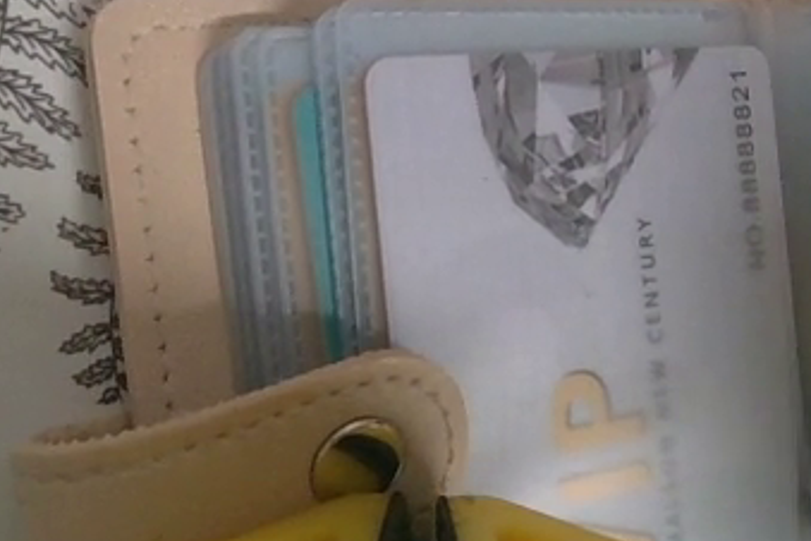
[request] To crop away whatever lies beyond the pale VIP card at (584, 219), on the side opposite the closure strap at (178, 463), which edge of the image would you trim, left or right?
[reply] Right
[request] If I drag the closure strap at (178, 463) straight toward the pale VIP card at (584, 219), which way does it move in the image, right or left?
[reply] Right
